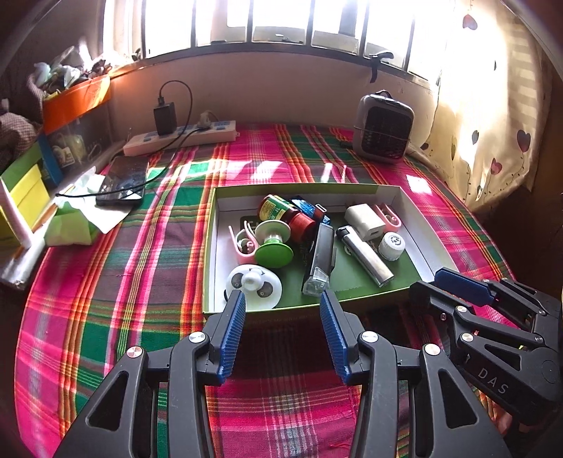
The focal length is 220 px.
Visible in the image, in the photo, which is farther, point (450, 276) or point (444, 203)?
point (444, 203)

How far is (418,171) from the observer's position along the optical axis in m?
0.396

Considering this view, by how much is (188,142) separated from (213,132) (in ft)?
0.179

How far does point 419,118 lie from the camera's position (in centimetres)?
47.1

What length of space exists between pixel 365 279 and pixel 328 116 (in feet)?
1.525

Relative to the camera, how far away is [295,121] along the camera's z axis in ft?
1.629

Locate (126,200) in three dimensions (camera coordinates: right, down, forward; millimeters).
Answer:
(-208, -52, 235)

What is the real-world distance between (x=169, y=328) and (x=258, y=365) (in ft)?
0.258

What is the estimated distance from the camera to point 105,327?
139 millimetres

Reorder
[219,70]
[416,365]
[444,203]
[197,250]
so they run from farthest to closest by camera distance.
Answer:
[219,70] > [444,203] > [197,250] > [416,365]

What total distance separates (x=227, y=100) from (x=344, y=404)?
1.920 ft

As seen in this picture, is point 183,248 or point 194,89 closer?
point 183,248

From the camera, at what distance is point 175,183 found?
0.288 metres

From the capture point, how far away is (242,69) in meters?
0.387

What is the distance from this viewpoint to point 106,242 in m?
0.205

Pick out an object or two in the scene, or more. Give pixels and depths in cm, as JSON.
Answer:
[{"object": "black flashlight", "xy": [320, 262], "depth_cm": 17.3}, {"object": "pink-and-green plaid tablecloth", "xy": [106, 299], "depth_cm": 15.7}, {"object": "green-and-white plastic spool", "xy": [273, 243], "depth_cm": 17.6}, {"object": "knob", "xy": [253, 284], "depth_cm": 16.1}, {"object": "red-capped green-labelled jar", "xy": [287, 217], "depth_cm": 20.7}]

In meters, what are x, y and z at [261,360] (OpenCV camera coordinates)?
(-0.015, 0.090, 0.143)

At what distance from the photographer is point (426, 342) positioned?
15.2 centimetres
